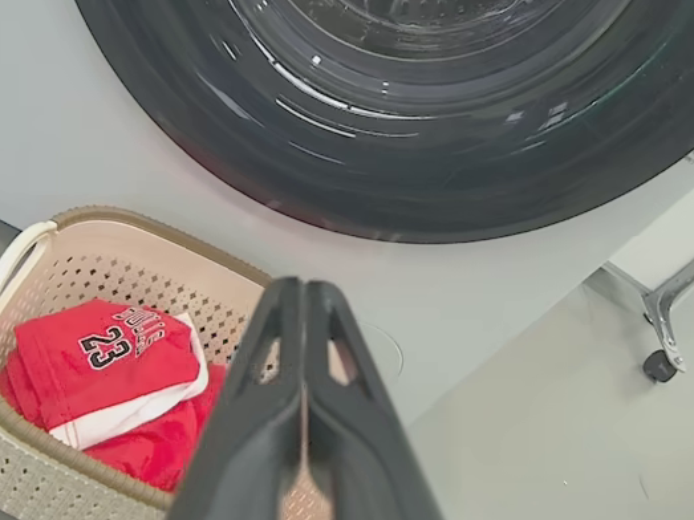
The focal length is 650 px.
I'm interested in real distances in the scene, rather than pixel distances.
<question>Please estimate how far the spot at pixel (548, 362) lies from the spot at pixel (177, 97).</question>
<answer>Approximately 0.677 metres</answer>
<question>Going by depth from the camera, is the spot at pixel (177, 97) the nearer one relative to the spot at pixel (548, 362)?</question>
<answer>Yes</answer>
<question>dist the spot at pixel (568, 135) to the spot at pixel (446, 78)?</question>
<answer>Approximately 0.093 metres</answer>
<question>What distance is there between the spot at pixel (327, 70) and the spot at pixel (274, 92)?</question>
<answer>Approximately 0.041 metres</answer>
<question>Give me the range from the camera to the spot at pixel (446, 78).</question>
<answer>Approximately 0.459 metres</answer>
<question>What's the distance from my viewpoint to the spot at pixel (568, 135)?</question>
<answer>Approximately 0.449 metres</answer>
<question>Quick one: depth of the spot at pixel (327, 70)?</question>
<answer>Approximately 0.459 metres</answer>
<question>What's the z-distance of the spot at pixel (660, 252) from the camera?</question>
<answer>Approximately 1.147 metres</answer>
